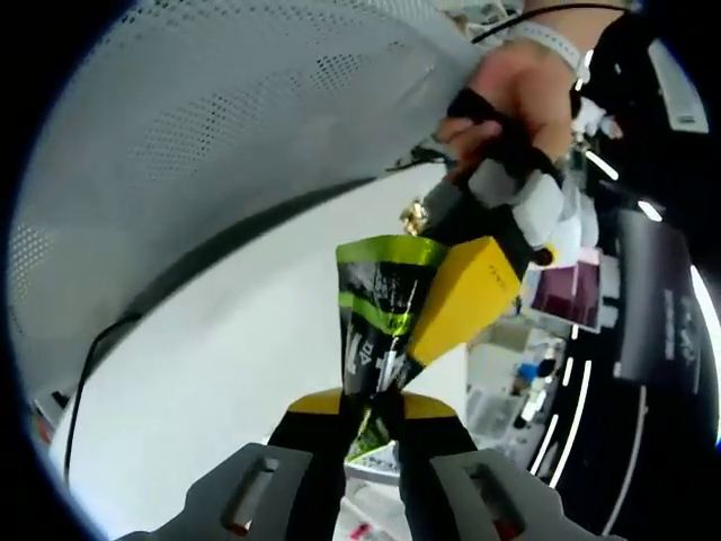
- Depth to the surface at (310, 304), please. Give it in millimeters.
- Approx. 248 millimeters.
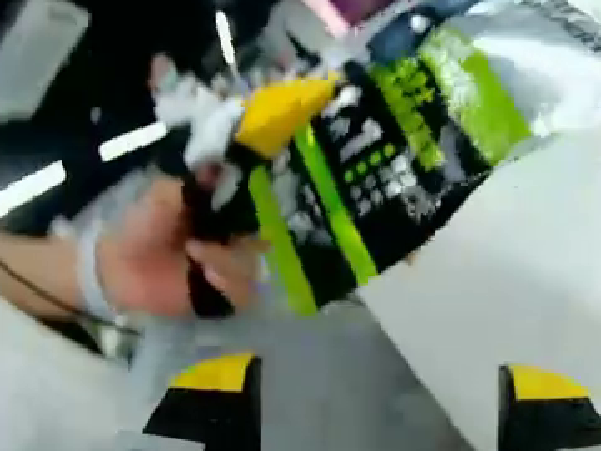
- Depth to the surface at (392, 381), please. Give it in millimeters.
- Approx. 261 millimeters.
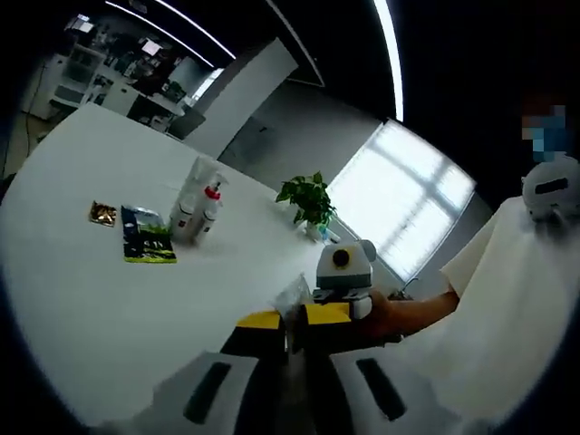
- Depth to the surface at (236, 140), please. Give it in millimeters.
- Approx. 3493 millimeters.
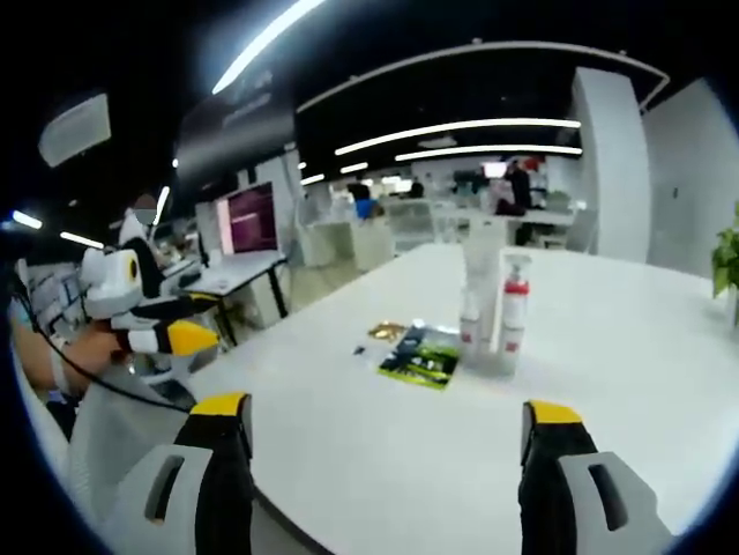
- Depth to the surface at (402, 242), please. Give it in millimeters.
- Approx. 2184 millimeters.
